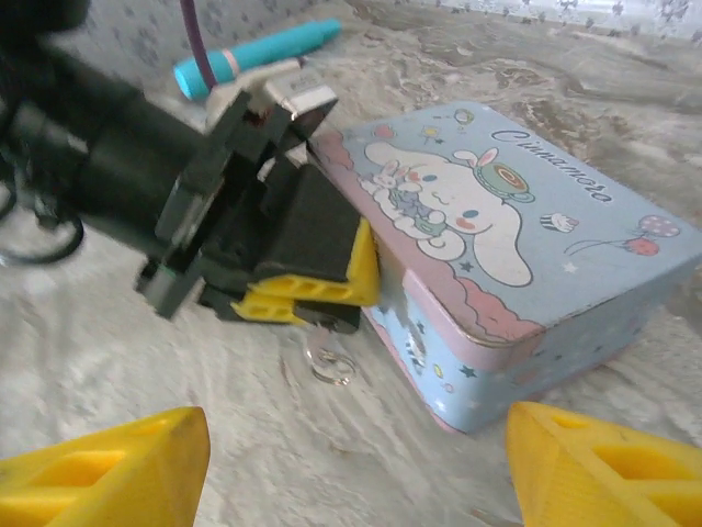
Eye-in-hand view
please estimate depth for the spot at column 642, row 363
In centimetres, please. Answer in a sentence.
From where the picture was taken, the spot at column 642, row 363 is about 22.7 centimetres away.
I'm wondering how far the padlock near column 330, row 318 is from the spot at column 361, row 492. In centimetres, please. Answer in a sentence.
Measured in 3D, the distance from the spot at column 361, row 492 to the padlock near column 330, row 318 is 8.7 centimetres.
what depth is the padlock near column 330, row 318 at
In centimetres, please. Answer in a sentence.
From where the picture was taken, the padlock near column 330, row 318 is about 19.6 centimetres away.
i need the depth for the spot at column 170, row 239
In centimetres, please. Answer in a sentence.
The spot at column 170, row 239 is at a depth of 15.1 centimetres.
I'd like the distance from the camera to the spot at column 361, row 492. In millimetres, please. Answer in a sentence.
Looking through the camera, the spot at column 361, row 492 is about 206 millimetres away.
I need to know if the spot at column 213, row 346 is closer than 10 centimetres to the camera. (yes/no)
No.
